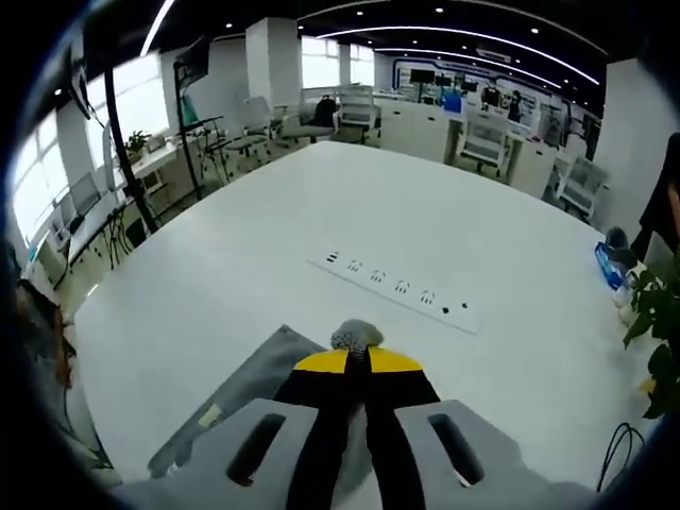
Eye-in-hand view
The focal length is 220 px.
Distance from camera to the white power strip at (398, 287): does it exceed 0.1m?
Yes
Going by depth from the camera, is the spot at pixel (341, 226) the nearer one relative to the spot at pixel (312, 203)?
Yes
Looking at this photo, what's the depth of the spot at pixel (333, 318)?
~0.293m
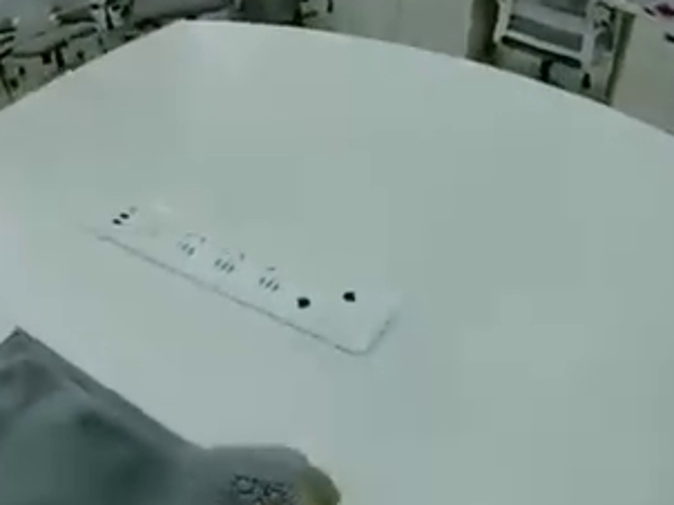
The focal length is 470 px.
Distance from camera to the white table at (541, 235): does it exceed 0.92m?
No
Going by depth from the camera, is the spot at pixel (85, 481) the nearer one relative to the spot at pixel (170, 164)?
Yes
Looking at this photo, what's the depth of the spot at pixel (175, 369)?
~0.293m
